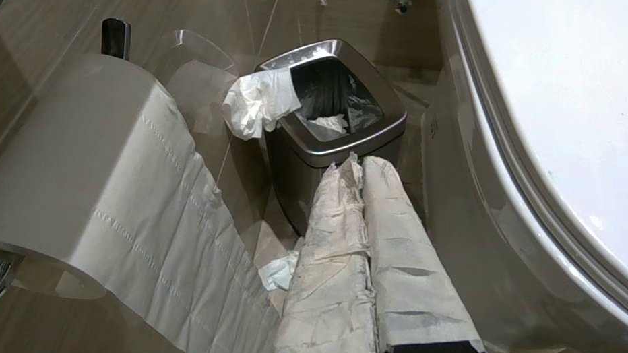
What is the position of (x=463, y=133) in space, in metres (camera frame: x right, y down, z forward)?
(0.172, -0.048, 0.502)

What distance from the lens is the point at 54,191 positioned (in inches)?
7.27

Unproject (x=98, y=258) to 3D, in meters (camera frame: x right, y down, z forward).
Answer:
(-0.093, 0.035, 0.186)

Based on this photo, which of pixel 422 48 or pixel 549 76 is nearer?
pixel 549 76

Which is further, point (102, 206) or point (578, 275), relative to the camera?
point (578, 275)

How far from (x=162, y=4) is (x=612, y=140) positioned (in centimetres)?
42.6

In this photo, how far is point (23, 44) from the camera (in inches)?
10.17

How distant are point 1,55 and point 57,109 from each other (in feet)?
0.248

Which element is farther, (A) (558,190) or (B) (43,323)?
(A) (558,190)

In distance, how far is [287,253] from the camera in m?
0.839

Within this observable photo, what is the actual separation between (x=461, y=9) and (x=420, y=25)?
0.533 m

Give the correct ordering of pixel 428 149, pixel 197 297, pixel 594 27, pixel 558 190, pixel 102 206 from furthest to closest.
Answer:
pixel 428 149 → pixel 594 27 → pixel 558 190 → pixel 197 297 → pixel 102 206

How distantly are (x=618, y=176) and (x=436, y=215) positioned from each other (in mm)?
384

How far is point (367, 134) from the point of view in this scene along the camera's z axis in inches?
24.46

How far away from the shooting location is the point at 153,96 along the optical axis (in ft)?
0.735

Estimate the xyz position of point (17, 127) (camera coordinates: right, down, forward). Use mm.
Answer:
(-177, -29, 261)

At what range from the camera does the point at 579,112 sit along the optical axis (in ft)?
1.351

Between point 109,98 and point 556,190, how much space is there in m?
0.341

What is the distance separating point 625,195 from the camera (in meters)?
0.358

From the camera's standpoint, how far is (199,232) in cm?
28.0

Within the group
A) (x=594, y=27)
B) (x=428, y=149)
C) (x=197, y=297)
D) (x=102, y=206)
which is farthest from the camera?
(x=428, y=149)

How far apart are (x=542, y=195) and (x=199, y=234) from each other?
0.946ft

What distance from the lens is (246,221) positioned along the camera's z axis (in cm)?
78.2
